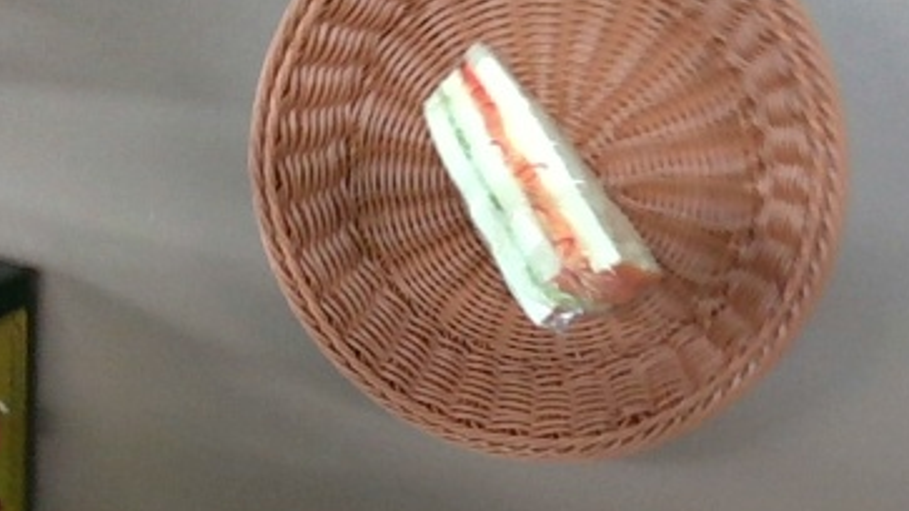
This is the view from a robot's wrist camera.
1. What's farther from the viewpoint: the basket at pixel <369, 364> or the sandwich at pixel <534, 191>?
the basket
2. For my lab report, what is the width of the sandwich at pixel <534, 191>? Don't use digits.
two inches
